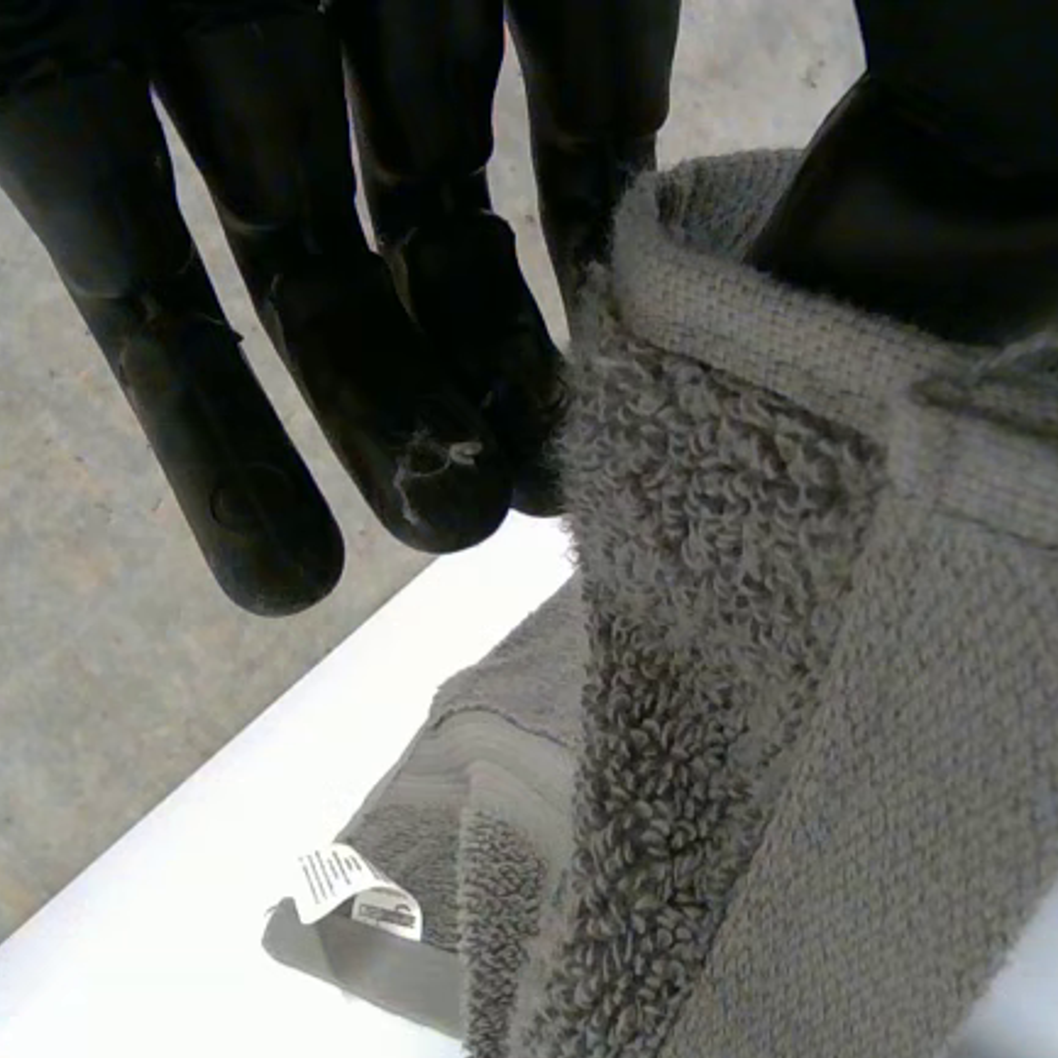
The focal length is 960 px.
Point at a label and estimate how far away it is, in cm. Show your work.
Position in the image: (345, 893)
Edges: (296, 880), (415, 897)
Apparent size = sqrt((415 - 296)^2 + (897 - 880)^2) = 120 px
Real size: about 3.6 cm
Distance from the camera = focal length * real size / apparent size = 960 * 3.6 / 120 = 28.8 cm
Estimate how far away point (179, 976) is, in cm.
45.0
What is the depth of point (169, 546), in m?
0.636
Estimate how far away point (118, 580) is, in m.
0.623
